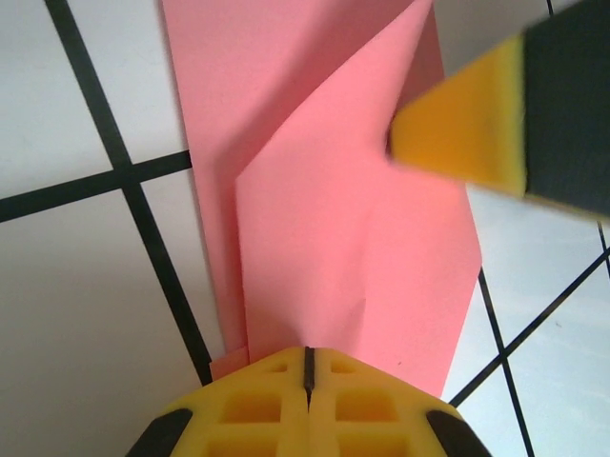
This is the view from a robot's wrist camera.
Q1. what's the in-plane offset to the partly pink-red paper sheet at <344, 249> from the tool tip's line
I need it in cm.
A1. right 1, up 2

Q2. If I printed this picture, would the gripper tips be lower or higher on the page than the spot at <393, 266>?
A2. lower

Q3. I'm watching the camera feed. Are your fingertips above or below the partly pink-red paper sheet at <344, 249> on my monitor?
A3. below

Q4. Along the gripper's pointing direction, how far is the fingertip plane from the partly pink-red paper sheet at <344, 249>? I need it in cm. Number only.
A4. 2

